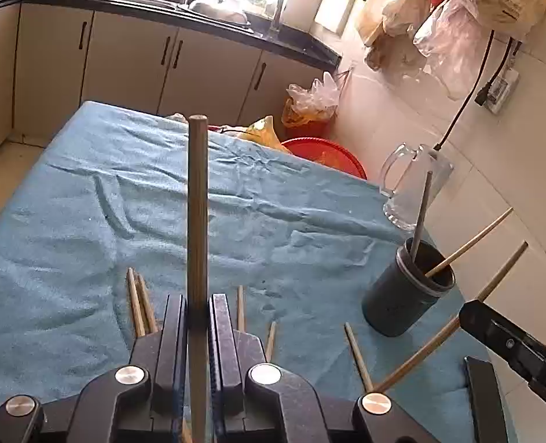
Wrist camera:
> The point at (x=494, y=192) is how far from the camera?
A: 11 inches B: 7 inches C: 26 inches D: 17 inches
C
> What distance is the point at (x=162, y=379) from the camera at?
A: 3 inches B: 5 inches C: 2 inches
A
> The point at (x=431, y=90) nearer to the lens than the point at (x=175, y=324)?
A: Yes B: No
B
> What depth does the camera see the point at (x=127, y=63) at?
A: 30 inches B: 52 inches
B
> Depth-wise, the point at (x=11, y=340) or the point at (x=62, y=101): which comes first?
A: the point at (x=11, y=340) B: the point at (x=62, y=101)
A
